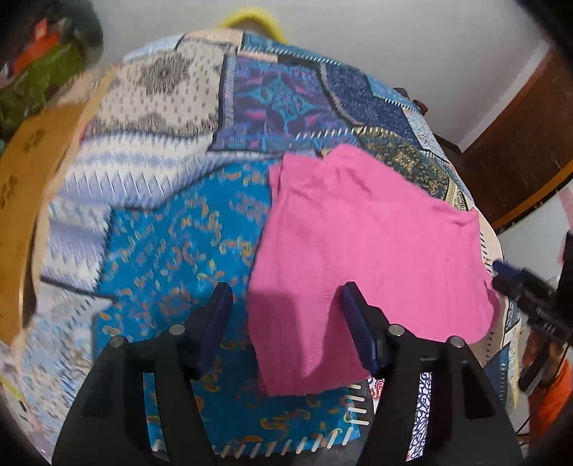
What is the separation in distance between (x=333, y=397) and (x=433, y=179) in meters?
0.279

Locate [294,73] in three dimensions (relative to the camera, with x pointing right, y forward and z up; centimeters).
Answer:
(1.3, 35.3, 31.0)

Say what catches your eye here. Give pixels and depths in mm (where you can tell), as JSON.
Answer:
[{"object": "patchwork bedspread", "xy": [172, 229], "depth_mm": 192}, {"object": "wooden board", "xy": [25, 169]}, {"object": "wooden door", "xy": [519, 151]}, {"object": "pink knit garment", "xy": [362, 251], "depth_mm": 138}]

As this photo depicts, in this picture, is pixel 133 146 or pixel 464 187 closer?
pixel 133 146

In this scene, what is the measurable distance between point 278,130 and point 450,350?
0.300 m

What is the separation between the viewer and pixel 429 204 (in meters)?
0.180

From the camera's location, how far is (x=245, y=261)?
0.150 meters

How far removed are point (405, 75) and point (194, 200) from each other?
160.8cm

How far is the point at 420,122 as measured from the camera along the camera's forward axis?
43.3cm

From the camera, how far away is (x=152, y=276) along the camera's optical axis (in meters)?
0.174

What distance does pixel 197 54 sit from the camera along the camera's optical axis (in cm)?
28.2

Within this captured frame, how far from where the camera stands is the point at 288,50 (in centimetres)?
38.3

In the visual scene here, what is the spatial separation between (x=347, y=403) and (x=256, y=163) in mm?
213

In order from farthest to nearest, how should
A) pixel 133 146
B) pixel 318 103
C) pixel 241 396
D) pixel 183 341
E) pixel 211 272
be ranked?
1. pixel 318 103
2. pixel 133 146
3. pixel 211 272
4. pixel 241 396
5. pixel 183 341

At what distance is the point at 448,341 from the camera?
6.1 centimetres

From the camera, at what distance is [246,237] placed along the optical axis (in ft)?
0.517

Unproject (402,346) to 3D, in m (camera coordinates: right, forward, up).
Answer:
(0.041, 0.063, -0.041)

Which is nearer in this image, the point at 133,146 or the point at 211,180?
the point at 211,180
